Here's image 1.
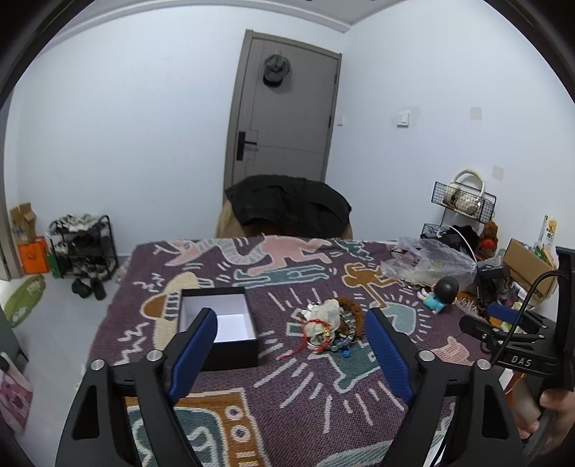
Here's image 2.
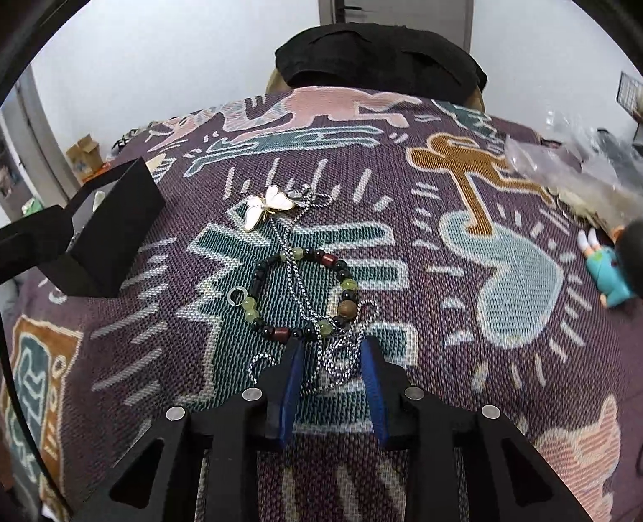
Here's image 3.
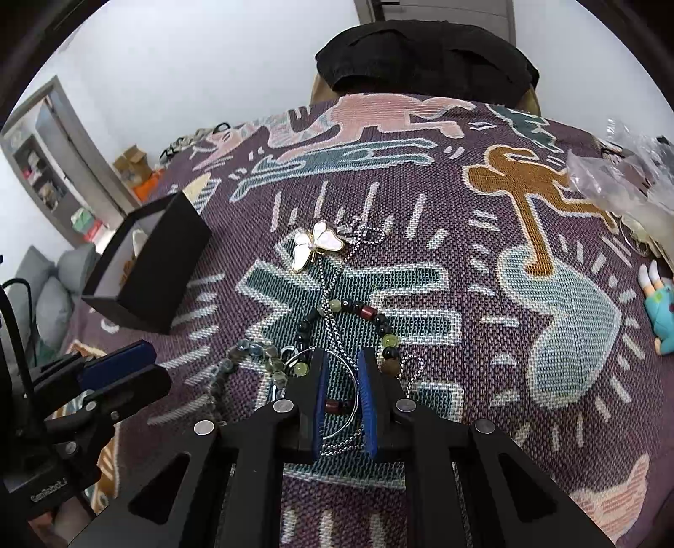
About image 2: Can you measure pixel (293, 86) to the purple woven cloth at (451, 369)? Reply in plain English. A straight line from pixel (293, 86) to the purple woven cloth at (451, 369) would be 59.4 cm long.
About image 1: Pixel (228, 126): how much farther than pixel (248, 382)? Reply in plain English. The front-to-back separation from pixel (248, 382) back to pixel (228, 126) is 121.6 cm.
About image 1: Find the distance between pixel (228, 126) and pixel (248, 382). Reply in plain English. In the real scene, pixel (228, 126) and pixel (248, 382) are separated by 170.6 cm, point to point.
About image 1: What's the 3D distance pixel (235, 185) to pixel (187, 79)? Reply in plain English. The 3D distance between pixel (235, 185) and pixel (187, 79) comes to 124.0 cm.
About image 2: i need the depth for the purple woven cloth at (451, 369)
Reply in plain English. From the look of it, the purple woven cloth at (451, 369) is 11.0 cm from the camera.
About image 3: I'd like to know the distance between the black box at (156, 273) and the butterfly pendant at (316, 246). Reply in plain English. distance from the black box at (156, 273) to the butterfly pendant at (316, 246) is roughly 13.3 cm
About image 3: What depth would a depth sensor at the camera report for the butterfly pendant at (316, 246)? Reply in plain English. The camera sees the butterfly pendant at (316, 246) at a depth of 18.0 cm.
